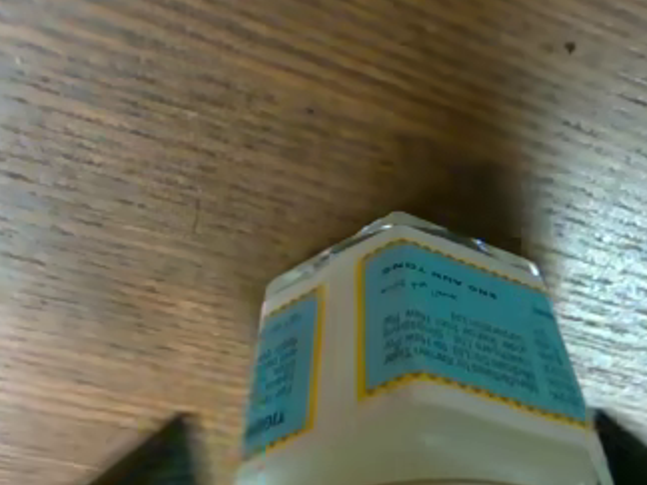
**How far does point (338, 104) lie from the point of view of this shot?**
It's roughly 7.9 centimetres from the lens.

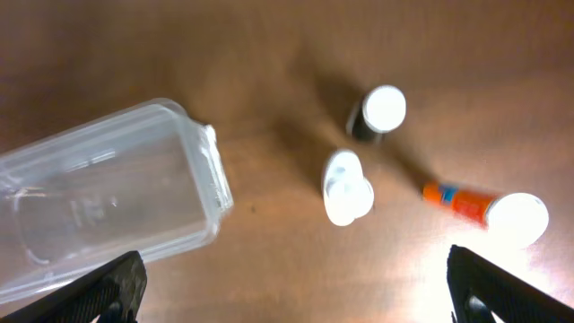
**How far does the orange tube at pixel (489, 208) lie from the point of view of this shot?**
It's roughly 20.3 centimetres from the lens.

